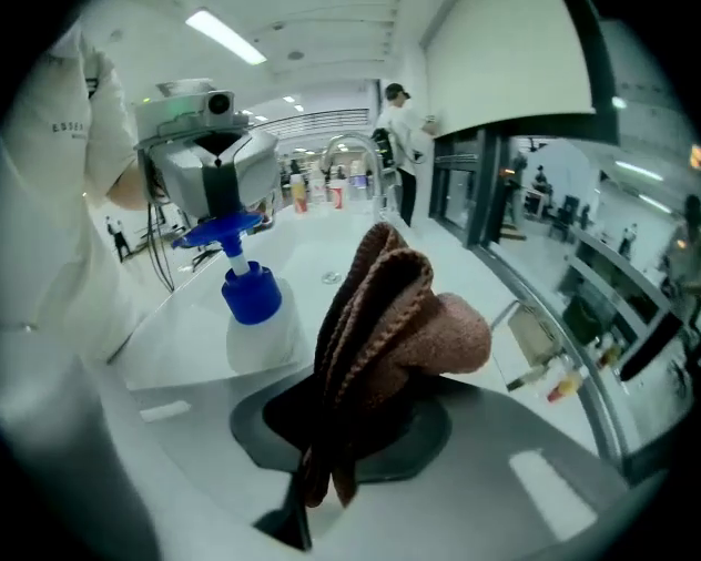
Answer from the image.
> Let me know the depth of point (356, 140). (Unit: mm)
The depth is 314 millimetres.
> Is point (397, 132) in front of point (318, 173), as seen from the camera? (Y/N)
N
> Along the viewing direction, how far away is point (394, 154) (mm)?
About 1231 millimetres from the camera.
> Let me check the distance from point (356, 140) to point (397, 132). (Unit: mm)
Roughly 1312 millimetres in a straight line.
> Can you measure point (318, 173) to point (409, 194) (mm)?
1060 millimetres
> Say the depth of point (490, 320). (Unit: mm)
Its depth is about 577 millimetres.
